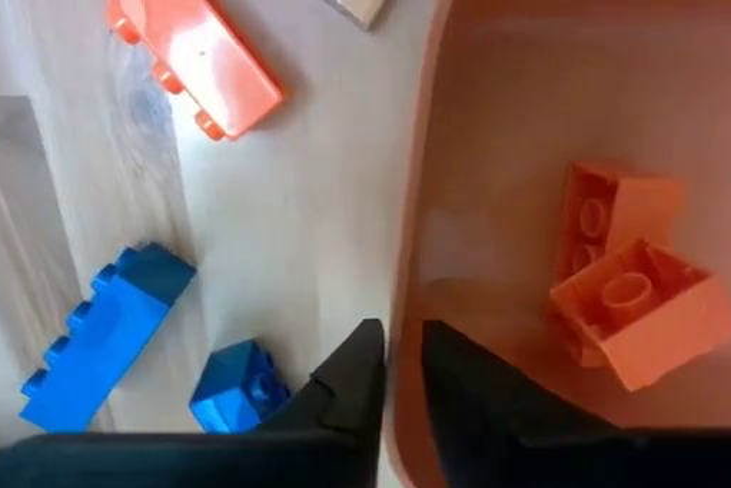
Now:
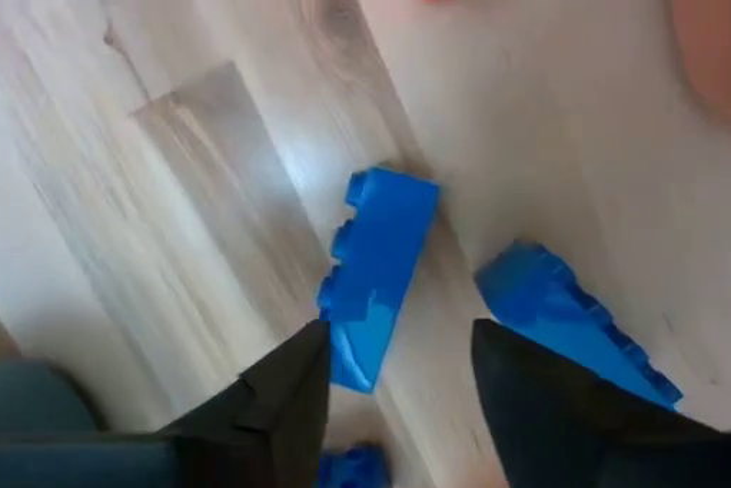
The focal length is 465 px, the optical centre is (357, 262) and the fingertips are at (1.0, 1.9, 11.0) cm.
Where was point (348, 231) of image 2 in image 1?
[80, 310]
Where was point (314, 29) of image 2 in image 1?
[121, 108]
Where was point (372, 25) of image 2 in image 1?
[178, 127]
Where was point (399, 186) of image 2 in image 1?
[143, 286]
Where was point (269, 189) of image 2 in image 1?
[38, 221]
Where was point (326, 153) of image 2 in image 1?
[105, 217]
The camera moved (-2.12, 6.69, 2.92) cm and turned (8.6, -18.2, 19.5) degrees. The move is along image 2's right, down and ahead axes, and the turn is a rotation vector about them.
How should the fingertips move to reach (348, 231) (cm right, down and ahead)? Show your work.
Same point in image 1: (80, 310)
Lens distortion: small
Without the rotation = (80, 310) rotated by (-8.6, 18.2, -19.5) degrees = (284, 432)
Shift in y = 432 - 231 = 201 px
Pixels from centre = 432 - 262 = 170 px
Depth = (focal length * move down - pixels from centre * move ahead) / shift = (465 * 6.69 - 170 * 2.92) / 201 = (3110.85 - 496.4) / 201 = 2614.45 / 201 = 13.0 cm
Right of the camera = (x - centre x) * depth / focal length = (348 - 357) * 13.0 / 465 = -0.3 cm
Down from the camera = (y - centre y) * depth / focal length = (231 - 262) * 13.0 / 465 = -0.9 cm
Offset = (right, down, depth) - fingertips = (-0.3, -0.9, 13.0) - (1.0, 1.9, 11.0) = (-1.3, -2.8, 2.0) cm
Between the fingers? no
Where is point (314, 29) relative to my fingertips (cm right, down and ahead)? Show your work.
Same point in image 1: (121, 108)
Lens distortion: small
Without the rotation = (121, 108) rotated by (-8.6, 18.2, -19.5) degrees = (266, 246)
Shift in y = 246 - 29 = 217 px
Pixels from centre = 246 - 262 = -16 px
Depth = (focal length * move down - pixels from centre * move ahead) / shift = (465 * 6.69 - (-16) * 2.92) / 217 = (3110.85 - (-46.72)) / 217 = 3157.57 / 217 = 14.6 cm
Right of the camera = (x - centre x) * depth / focal length = (314 - 357) * 14.6 / 465 = -1.4 cm
Down from the camera = (y - centre y) * depth / focal length = (29 - 262) * 14.6 / 465 = -7.3 cm
Offset = (right, down, depth) - fingertips = (-1.4, -7.3, 14.6) - (1.0, 1.9, 11.0) = (-2.4, -9.2, 3.6) cm
Between the fingers? no
